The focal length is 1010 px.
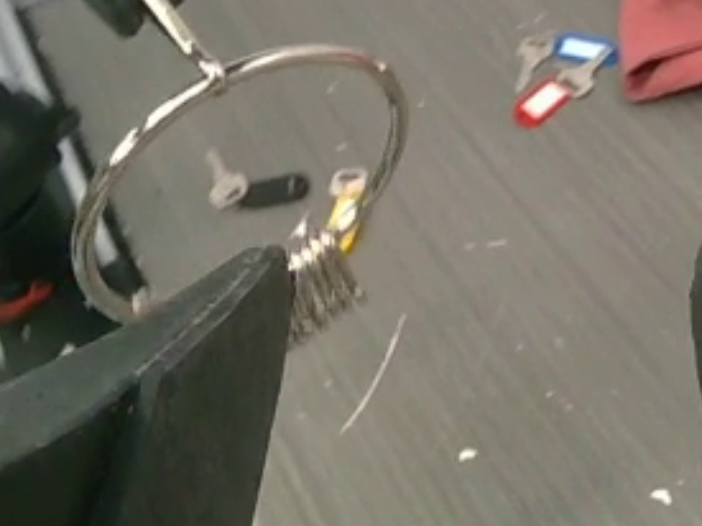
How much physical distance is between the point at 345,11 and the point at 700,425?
0.411 m

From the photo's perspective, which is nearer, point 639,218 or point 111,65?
point 639,218

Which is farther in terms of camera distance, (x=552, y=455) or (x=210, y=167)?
(x=210, y=167)

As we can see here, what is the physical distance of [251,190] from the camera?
0.683 m

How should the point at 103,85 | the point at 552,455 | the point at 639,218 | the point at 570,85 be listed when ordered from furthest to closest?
the point at 103,85, the point at 570,85, the point at 639,218, the point at 552,455

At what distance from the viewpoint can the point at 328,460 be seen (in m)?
0.576

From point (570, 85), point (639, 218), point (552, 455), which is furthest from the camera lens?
point (570, 85)

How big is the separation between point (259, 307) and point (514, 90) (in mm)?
587

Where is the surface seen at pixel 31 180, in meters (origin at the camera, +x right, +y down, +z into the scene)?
(-0.175, -0.048, 0.587)

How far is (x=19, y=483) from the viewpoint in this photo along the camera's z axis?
7.4 centimetres

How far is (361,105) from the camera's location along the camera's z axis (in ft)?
2.338

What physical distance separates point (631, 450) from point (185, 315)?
1.541ft

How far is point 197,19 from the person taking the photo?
2.595 feet

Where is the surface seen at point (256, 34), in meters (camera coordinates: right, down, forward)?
(-0.071, -0.175, 0.771)

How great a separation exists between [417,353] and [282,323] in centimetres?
45.4

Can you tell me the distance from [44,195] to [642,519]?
39.4 centimetres

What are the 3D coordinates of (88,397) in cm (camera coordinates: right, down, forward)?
(-2.3, 1.1, 9.4)

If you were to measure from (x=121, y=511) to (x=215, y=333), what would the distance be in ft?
0.094

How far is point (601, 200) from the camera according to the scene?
63.2 cm

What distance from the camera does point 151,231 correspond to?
685 mm

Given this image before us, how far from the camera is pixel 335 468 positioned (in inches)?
22.56

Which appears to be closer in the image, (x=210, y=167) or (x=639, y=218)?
(x=639, y=218)

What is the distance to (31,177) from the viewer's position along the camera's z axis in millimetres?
586
